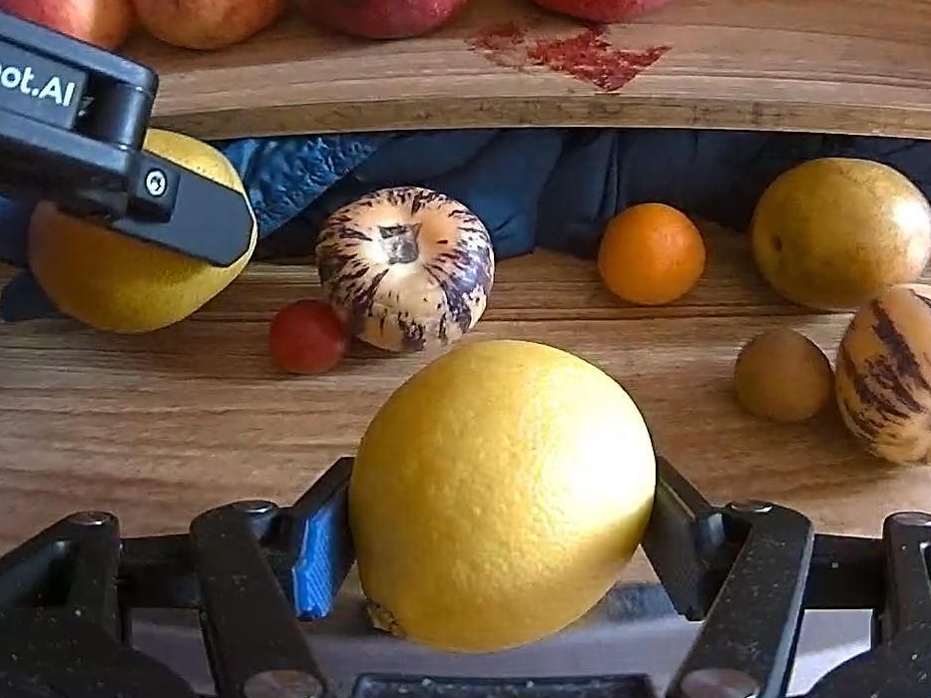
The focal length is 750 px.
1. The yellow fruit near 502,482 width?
around 4.8 cm
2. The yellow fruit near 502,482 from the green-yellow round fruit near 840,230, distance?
around 15.7 cm
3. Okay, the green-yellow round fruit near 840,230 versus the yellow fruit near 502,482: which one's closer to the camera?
the yellow fruit
